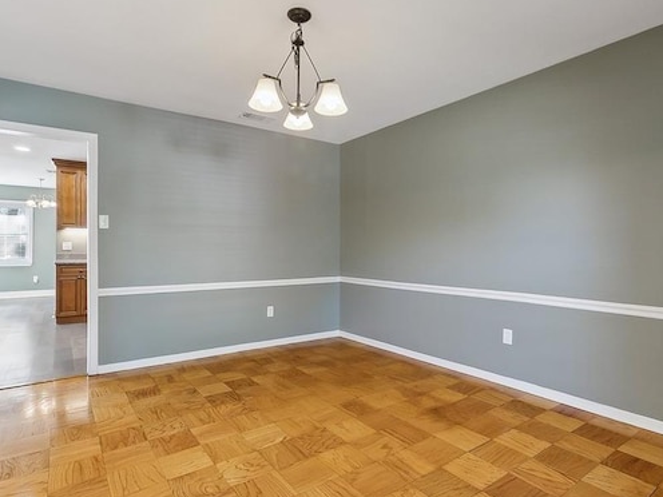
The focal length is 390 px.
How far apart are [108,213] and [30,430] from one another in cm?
183

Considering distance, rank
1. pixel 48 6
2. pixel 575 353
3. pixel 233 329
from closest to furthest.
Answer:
pixel 48 6 < pixel 575 353 < pixel 233 329

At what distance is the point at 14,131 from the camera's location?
3.14m

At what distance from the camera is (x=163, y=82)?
315 cm

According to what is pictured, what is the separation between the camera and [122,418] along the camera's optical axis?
8.40 feet

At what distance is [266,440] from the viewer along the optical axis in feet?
7.54

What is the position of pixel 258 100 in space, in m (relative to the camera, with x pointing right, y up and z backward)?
(-0.40, 0.82, -2.16)

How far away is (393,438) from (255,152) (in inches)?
126

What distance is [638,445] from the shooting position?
7.34 feet

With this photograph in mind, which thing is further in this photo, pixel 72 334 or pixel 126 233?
pixel 72 334

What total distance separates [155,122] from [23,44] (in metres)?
1.20

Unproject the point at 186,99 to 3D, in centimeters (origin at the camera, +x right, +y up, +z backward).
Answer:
(-131, 134, -352)

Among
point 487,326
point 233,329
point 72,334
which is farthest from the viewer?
point 72,334

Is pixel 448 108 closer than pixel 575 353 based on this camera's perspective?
No

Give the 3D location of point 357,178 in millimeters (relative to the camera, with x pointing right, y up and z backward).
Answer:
(317, 852, -4739)

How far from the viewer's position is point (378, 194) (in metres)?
4.43

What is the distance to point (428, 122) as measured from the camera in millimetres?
3832

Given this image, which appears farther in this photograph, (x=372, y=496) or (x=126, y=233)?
(x=126, y=233)

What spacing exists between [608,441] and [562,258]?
3.95ft

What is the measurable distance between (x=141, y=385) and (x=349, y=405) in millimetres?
1733

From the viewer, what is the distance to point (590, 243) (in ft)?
8.81

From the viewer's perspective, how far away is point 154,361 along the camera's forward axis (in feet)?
12.2

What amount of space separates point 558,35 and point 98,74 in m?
3.26
